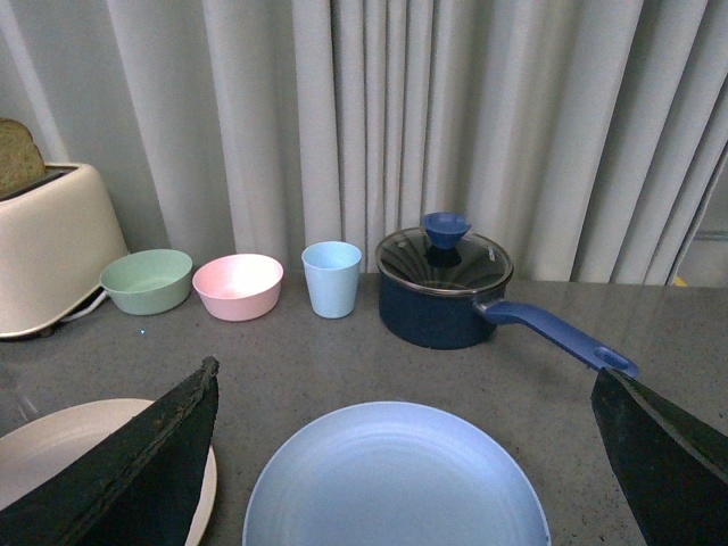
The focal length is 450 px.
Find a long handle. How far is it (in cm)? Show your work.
Position in the image: (570, 338)
Endpoints: (486, 302), (637, 369)
Span in the image = √((637 - 486)² + (369 - 302)²) = 165 px
Real span ≈ 16.4 cm
Depth = focal length · real span / span in the image = 450 · 16.4 / 165 = 44.7 cm
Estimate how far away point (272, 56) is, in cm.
56.4
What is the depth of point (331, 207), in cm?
63.8
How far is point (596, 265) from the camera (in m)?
0.679
